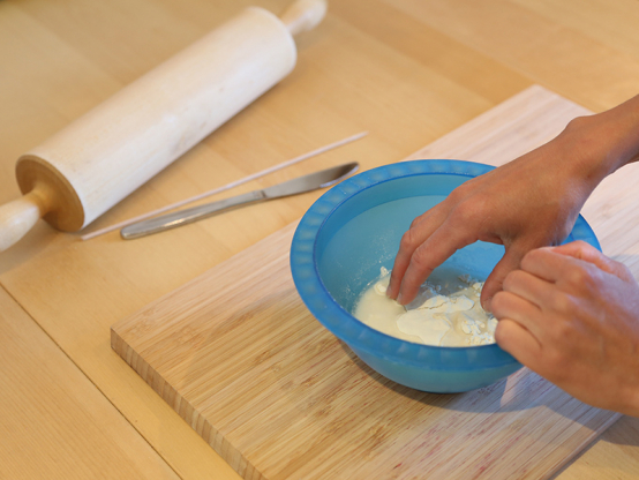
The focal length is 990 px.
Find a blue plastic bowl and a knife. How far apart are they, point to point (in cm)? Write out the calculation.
Blue plastic bowl: at (374, 244), depth ≈ 74.2 cm
Knife: at (241, 201), depth ≈ 83.8 cm
Difference in the image plane ≈ 11.4 cm
Depth difference = 83.8 − 74.2 = 9.6 cm
Distance = √(difference in the image plane² + depth difference²) = √(11.4² + 9.6²) = 14.9 cm
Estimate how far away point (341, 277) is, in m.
0.712
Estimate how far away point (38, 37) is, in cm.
102.1
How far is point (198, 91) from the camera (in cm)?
86.7
